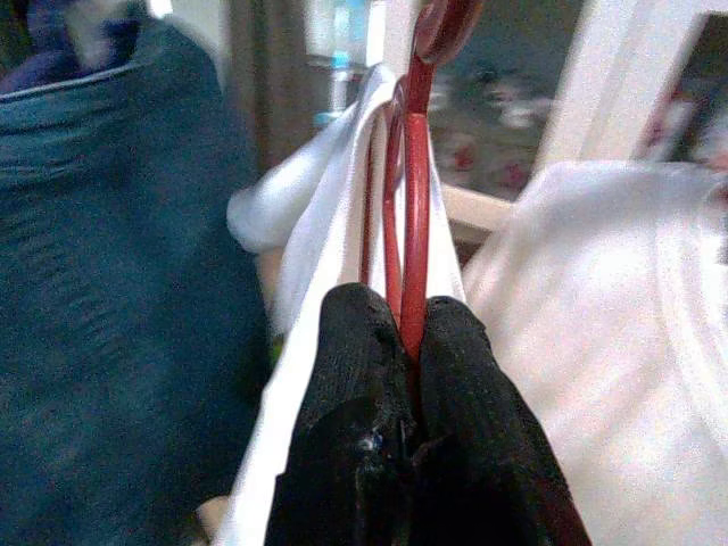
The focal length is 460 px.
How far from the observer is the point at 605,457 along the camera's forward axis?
234 millimetres

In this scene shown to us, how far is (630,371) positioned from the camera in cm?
23.3

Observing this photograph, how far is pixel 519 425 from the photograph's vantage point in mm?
62

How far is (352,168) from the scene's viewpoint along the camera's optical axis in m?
0.14

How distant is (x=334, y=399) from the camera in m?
0.06

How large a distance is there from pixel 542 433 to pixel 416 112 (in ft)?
0.22

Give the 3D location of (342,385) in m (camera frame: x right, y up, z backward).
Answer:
(-0.003, -0.016, -0.066)

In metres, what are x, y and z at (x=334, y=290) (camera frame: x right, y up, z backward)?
(-0.005, -0.004, -0.092)

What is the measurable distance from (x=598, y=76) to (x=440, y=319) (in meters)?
0.65

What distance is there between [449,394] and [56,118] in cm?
21.3

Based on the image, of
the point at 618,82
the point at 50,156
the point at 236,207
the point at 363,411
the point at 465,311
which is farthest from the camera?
the point at 618,82

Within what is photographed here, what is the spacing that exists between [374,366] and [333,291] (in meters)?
0.03

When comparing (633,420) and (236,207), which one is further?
(236,207)

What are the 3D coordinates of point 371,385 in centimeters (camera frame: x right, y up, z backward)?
(0.1, -1.6, -6.5)

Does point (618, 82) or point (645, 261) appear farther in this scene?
point (618, 82)

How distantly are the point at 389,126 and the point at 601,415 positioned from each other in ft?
0.67

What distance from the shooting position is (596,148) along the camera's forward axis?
64.0 centimetres

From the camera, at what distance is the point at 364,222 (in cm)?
13.9

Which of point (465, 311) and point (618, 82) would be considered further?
point (618, 82)

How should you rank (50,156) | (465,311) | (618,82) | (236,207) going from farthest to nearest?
(618,82) → (236,207) → (50,156) → (465,311)

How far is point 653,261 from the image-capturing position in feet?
0.80

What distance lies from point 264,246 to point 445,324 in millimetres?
286

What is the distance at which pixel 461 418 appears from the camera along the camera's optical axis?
63 mm
